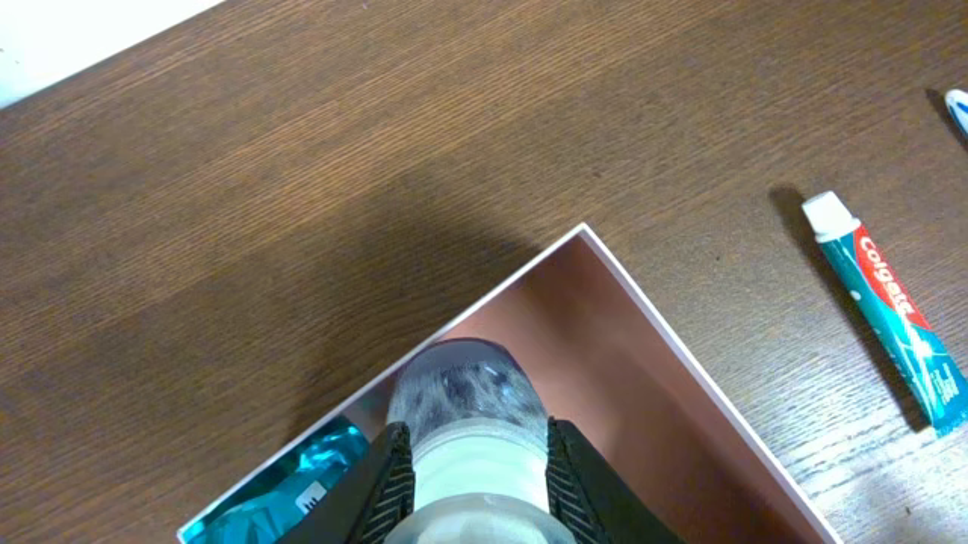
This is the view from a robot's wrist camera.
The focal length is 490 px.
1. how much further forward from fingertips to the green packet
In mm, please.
50mm
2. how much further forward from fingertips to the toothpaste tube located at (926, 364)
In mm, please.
141mm
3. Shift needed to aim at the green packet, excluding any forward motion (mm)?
left by 84mm and down by 87mm
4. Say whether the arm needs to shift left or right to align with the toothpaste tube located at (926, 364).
right
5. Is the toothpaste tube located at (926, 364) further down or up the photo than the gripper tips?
up
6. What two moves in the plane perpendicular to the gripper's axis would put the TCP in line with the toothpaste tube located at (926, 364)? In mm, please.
right by 235mm and down by 86mm
